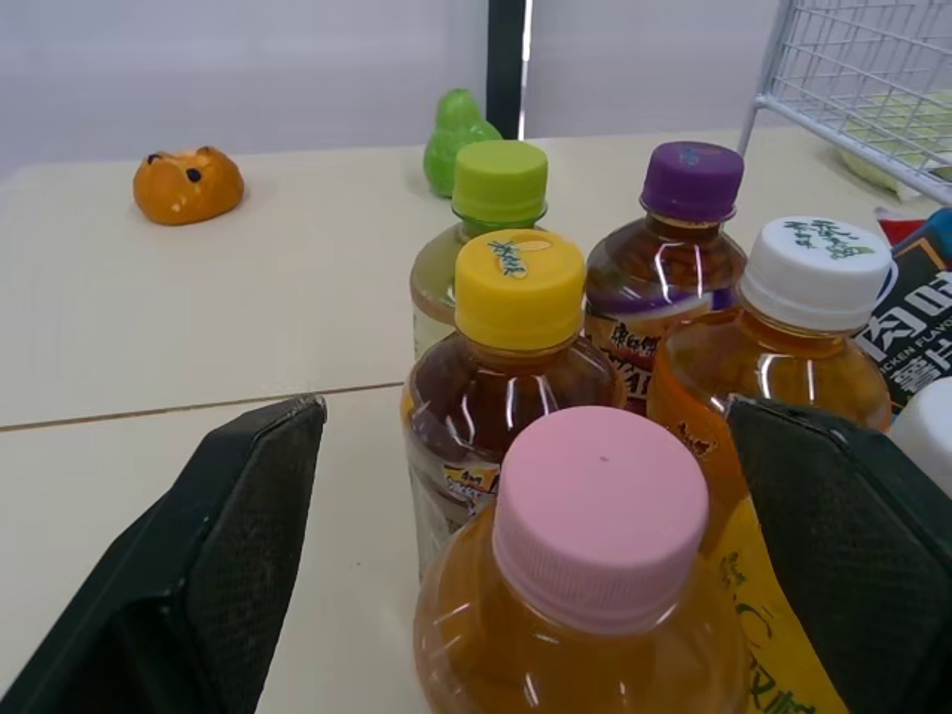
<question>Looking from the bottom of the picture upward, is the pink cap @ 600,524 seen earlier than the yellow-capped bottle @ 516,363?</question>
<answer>yes</answer>
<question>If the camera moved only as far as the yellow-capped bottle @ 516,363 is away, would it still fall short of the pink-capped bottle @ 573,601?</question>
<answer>no</answer>
